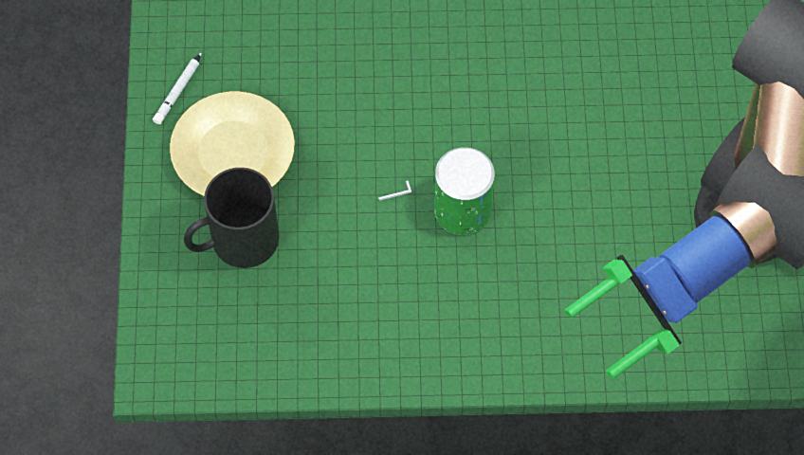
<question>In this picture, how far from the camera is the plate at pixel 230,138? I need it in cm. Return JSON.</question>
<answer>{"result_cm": 255}</answer>
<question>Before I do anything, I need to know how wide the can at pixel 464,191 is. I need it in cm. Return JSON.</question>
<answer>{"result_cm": 7}</answer>
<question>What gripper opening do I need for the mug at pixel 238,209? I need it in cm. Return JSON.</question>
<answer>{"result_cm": 10}</answer>
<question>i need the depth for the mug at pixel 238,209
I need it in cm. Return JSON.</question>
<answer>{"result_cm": 251}</answer>
